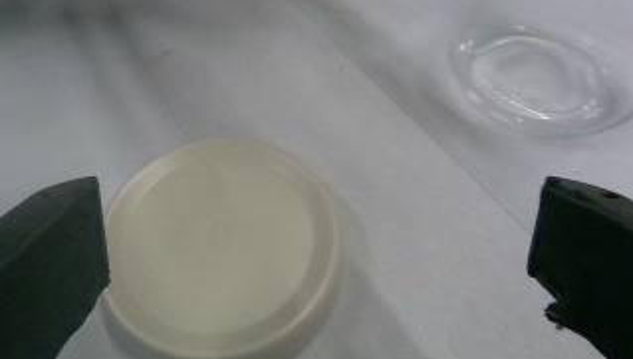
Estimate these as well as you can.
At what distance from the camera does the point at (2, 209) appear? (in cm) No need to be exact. 16 centimeters
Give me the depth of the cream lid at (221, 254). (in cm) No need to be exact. 14 centimeters
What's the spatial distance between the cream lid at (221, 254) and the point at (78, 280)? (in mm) 71 millimeters
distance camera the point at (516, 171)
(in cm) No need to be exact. 18 centimeters
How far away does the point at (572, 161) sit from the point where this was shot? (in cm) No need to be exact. 19 centimeters
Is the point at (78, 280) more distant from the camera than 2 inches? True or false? true
